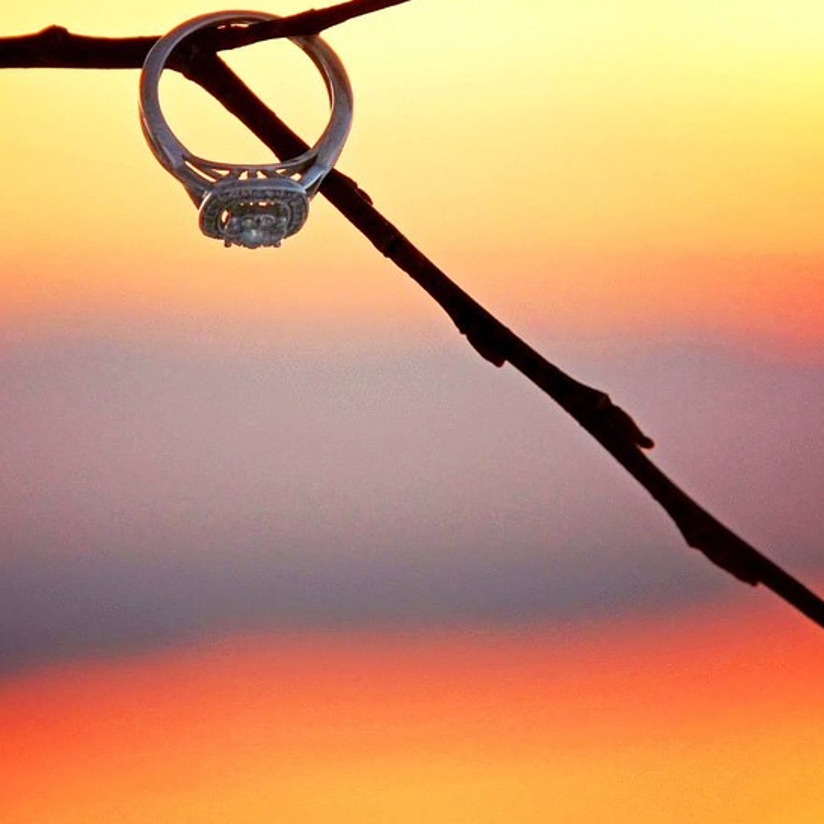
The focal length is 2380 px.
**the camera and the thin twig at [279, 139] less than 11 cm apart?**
No

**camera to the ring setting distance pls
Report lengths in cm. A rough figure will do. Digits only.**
25

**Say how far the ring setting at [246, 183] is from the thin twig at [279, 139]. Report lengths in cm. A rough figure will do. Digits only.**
3

